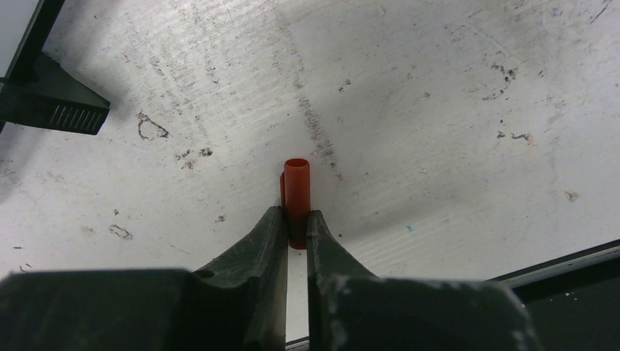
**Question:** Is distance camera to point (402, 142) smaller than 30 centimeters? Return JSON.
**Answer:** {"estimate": true}

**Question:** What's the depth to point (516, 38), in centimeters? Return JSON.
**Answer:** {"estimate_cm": 11.9}

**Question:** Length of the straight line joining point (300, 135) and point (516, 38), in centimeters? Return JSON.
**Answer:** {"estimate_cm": 9.1}

